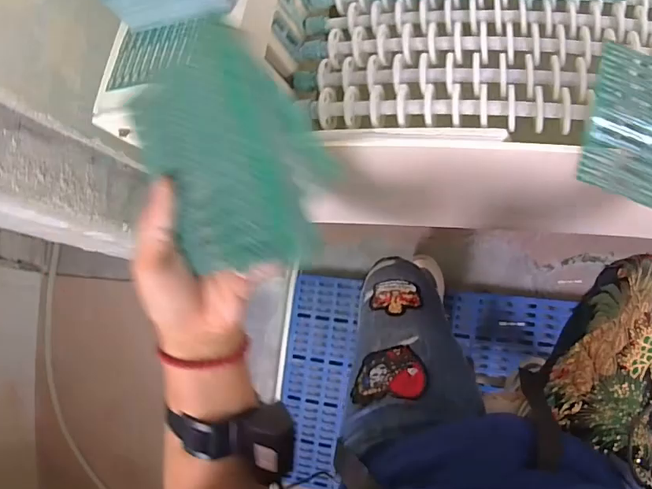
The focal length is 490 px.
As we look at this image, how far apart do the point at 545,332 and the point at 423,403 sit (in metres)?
0.738

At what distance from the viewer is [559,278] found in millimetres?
1155

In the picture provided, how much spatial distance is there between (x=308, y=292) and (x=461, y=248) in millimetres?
445

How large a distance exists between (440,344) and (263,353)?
0.909m

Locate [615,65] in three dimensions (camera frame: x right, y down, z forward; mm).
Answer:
(204, -133, 288)

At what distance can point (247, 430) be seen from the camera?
0.331 m

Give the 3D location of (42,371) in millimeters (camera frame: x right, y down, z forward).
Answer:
(-1276, 533, 1846)

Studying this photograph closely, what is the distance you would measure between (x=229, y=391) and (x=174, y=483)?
0.357 feet

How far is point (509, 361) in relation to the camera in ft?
3.775

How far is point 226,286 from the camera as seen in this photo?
304 mm

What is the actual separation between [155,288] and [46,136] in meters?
0.485

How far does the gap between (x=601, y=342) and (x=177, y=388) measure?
1.581 feet

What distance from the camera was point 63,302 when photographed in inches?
71.73

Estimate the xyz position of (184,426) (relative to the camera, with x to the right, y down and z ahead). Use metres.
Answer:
(-0.109, 0.135, 0.337)

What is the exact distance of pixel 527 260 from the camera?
1.209m

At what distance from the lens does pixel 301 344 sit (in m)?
1.362

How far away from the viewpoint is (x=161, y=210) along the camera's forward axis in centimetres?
26.8

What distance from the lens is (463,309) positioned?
48.44 inches
